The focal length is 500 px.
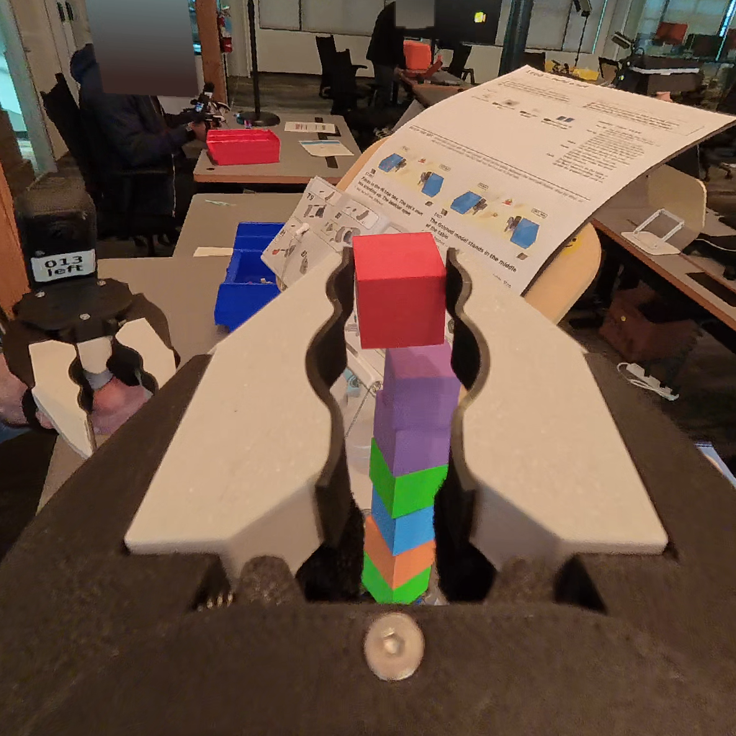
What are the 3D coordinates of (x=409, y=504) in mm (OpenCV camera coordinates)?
(19, 56, 221)

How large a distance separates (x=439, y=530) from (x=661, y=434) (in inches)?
14.09

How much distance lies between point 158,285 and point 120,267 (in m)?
0.099

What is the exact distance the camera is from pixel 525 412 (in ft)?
0.266

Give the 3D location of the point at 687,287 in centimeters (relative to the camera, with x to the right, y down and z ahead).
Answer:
(121.7, -31.3, 179.0)

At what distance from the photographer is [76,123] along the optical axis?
212.7 centimetres

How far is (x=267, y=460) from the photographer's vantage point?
0.076 m

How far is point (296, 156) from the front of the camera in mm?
2310

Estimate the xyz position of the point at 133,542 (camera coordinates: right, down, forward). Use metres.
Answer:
(-0.029, 0.021, 0.068)

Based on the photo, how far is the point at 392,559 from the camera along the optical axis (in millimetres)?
240

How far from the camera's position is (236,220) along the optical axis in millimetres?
1878

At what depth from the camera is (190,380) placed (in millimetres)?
90

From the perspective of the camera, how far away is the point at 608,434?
7.7 centimetres

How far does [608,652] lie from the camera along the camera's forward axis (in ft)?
0.171

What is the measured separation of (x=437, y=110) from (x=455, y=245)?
8.63 inches
